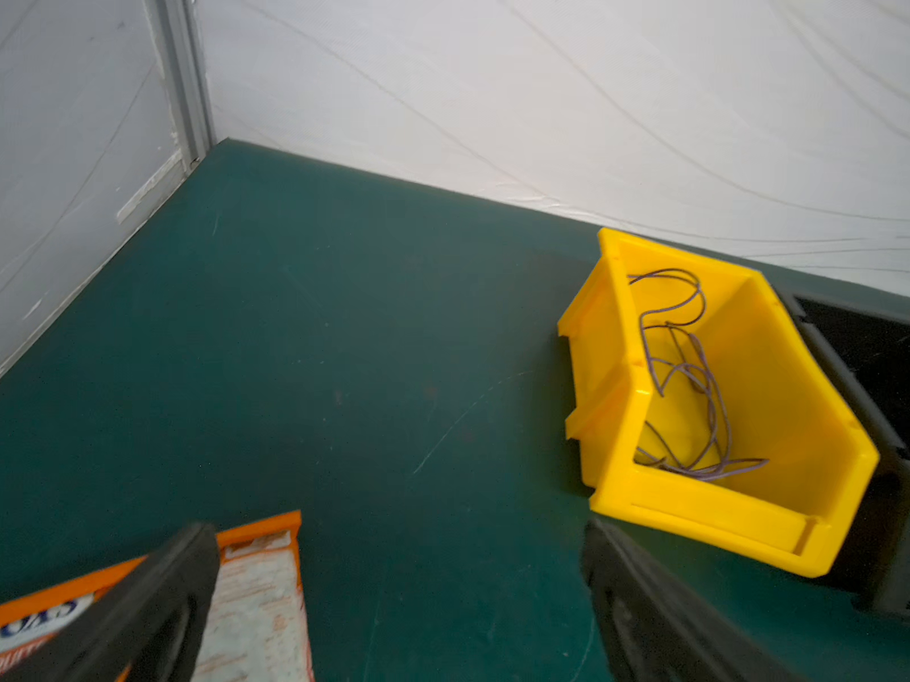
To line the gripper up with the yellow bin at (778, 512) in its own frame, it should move 0.192 m right and 0.076 m down.
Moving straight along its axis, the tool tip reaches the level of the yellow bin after 0.070 m.
